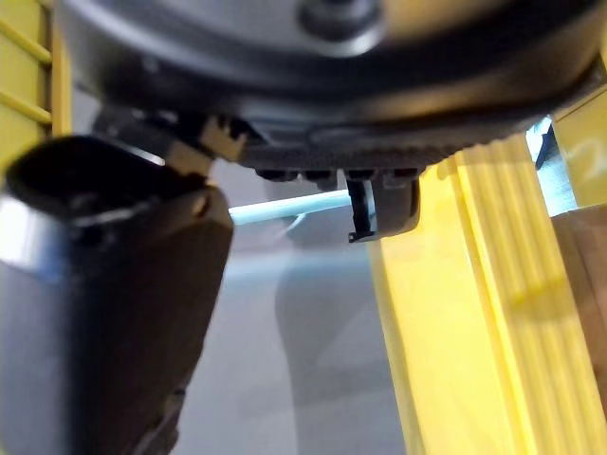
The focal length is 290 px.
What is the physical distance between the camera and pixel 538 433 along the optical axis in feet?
0.442

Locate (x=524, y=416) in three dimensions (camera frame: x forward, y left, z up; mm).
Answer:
(139, -103, -88)

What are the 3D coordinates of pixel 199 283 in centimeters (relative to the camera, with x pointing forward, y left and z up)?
(6.6, 2.5, -1.1)

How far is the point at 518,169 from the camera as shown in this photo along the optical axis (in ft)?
0.485

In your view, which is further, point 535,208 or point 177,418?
point 535,208

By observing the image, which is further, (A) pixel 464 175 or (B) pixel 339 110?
(A) pixel 464 175

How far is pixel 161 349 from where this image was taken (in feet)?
0.202

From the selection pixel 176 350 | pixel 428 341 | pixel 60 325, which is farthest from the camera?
pixel 428 341

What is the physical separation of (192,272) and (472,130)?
6.4cm

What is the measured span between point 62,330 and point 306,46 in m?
0.058

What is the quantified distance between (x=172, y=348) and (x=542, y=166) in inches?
7.67

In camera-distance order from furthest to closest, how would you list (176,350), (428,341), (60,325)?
(428,341), (176,350), (60,325)

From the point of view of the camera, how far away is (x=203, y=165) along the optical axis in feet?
0.190

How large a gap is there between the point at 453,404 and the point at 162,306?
0.262m

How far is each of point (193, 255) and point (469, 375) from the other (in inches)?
8.09

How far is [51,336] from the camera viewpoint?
0.044 m

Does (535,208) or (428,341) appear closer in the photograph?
(535,208)

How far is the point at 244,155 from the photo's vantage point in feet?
0.222

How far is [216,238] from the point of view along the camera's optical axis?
0.215ft

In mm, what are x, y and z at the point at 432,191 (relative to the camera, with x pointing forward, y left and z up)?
(211, -90, 32)

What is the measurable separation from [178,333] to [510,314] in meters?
0.149

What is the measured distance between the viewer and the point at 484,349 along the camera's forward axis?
0.539 feet

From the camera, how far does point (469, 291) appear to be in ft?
0.572
